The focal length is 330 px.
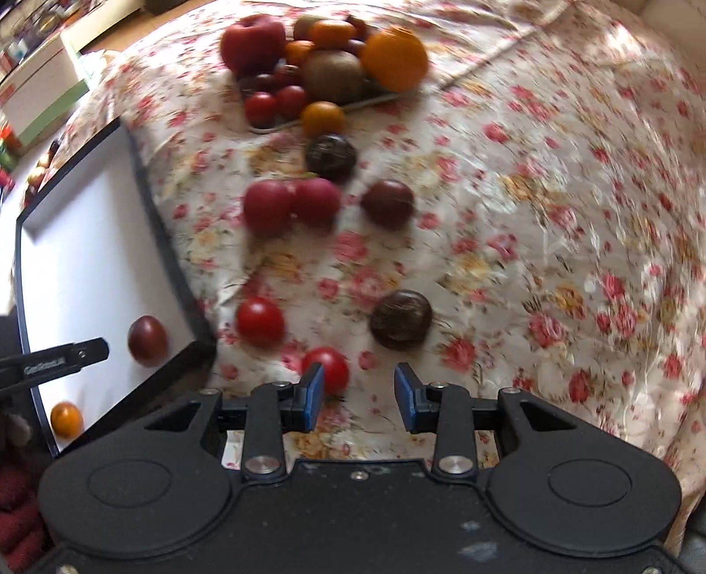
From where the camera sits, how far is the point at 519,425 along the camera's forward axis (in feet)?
0.223

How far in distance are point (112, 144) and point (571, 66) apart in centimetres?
64.1

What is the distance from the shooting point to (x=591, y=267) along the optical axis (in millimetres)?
224

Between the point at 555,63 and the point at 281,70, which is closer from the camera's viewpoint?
the point at 281,70

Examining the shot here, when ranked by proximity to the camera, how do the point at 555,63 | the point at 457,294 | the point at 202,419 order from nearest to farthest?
the point at 202,419 < the point at 457,294 < the point at 555,63

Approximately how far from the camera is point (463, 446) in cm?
6.3

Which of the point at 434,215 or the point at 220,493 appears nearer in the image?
the point at 220,493

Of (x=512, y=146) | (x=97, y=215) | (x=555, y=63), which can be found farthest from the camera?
(x=555, y=63)

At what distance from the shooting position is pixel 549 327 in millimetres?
215

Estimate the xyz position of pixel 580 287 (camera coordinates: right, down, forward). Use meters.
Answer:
(0.174, -0.003, 0.220)

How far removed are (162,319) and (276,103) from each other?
21.9 centimetres

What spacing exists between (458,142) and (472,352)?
7.02 inches

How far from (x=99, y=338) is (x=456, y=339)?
275 mm

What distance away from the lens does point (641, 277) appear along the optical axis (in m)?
0.221

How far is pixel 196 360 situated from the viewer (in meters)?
0.217

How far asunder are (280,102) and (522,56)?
12.53 inches

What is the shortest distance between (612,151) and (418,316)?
11.80 inches

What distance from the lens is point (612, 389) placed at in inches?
7.97

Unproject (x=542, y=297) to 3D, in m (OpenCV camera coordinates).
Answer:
(0.135, 0.004, 0.220)

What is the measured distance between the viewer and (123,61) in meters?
0.383

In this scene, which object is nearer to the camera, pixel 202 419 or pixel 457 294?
pixel 202 419

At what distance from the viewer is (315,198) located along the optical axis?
0.744ft

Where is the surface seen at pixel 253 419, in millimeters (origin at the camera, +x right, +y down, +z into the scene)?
(-27, 31, 73)
